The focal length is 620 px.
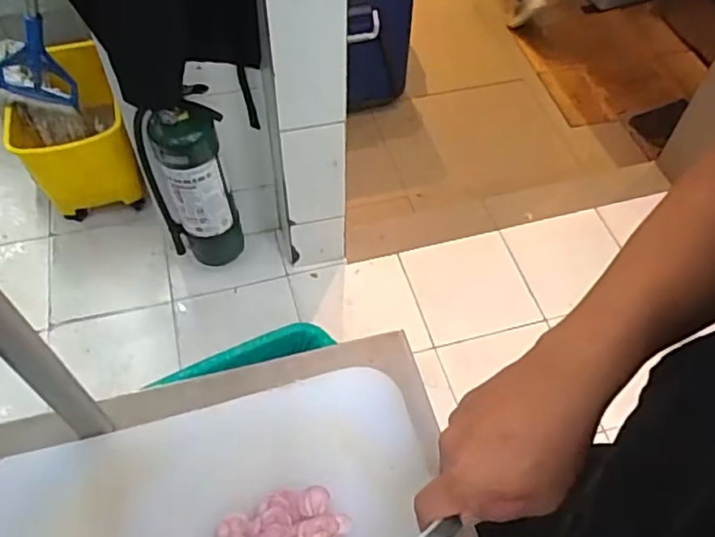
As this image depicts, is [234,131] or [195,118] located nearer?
[195,118]

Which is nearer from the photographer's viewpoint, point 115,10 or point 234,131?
point 115,10

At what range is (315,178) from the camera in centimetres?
138.0

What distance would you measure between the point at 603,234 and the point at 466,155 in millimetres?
514

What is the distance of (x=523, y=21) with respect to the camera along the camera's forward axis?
2.258m

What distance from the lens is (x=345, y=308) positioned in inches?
60.91

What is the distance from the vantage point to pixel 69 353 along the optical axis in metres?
1.466

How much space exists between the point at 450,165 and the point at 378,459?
1.582 m

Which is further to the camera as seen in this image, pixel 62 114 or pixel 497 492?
pixel 62 114

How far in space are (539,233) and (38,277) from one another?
52.45 inches

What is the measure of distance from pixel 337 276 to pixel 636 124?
1.215m

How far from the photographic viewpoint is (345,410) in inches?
20.34

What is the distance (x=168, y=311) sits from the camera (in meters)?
1.542

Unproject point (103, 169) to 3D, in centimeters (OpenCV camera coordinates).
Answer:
(-62.6, -24.3, 153.6)

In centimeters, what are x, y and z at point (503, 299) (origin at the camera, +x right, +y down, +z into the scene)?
(36.7, 7.9, 157.4)

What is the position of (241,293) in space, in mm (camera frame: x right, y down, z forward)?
(-293, 62, 1572)

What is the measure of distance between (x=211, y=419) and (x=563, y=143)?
181.1cm

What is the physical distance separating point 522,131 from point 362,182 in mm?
583

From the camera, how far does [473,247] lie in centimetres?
165.0

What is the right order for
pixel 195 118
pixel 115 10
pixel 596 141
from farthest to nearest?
pixel 596 141
pixel 195 118
pixel 115 10

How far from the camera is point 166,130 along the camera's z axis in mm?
1222

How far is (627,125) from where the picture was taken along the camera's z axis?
207.6 cm

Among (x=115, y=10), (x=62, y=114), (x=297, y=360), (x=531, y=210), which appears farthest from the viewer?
(x=531, y=210)
